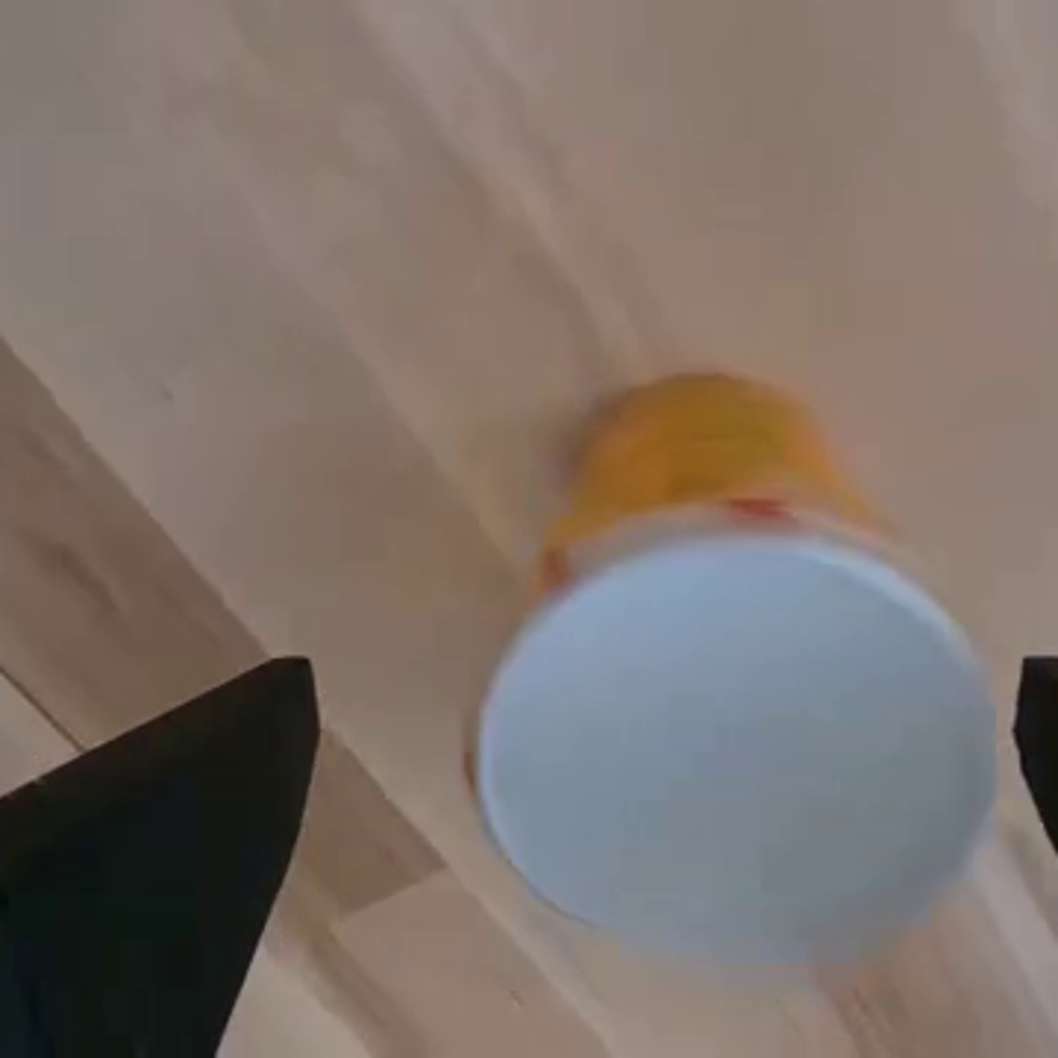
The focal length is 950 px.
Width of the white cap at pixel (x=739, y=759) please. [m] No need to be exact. 0.05 m
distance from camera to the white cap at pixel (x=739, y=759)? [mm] 86 mm
